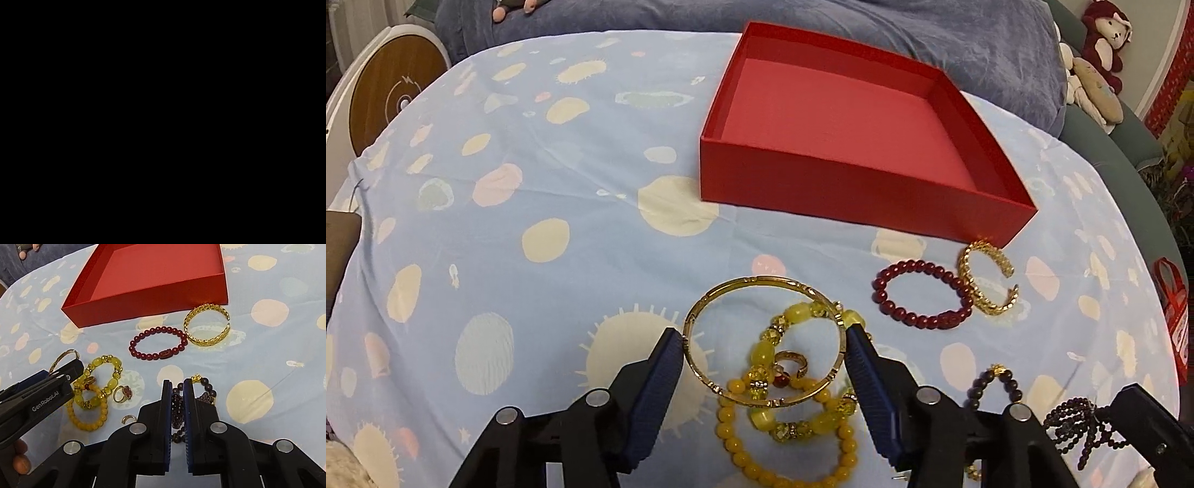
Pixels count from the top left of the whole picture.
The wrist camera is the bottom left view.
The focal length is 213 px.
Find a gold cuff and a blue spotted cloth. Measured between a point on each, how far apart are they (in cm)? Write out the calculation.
Gold cuff: pixel (198, 341), depth ≈ 23.9 cm
Blue spotted cloth: pixel (313, 316), depth ≈ 22.0 cm
Gap in the image plane ≈ 14.5 cm
Depth gap = 23.9 − 22.0 = 1.9 cm
Straight-line distance = √(gap in the image plane² + depth gap²) = √(14.5² + 1.9²) = 14.6 cm
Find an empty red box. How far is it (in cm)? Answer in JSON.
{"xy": [150, 307], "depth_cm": 27.8}
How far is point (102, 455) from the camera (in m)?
0.058
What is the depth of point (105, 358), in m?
0.263
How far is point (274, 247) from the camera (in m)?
0.319
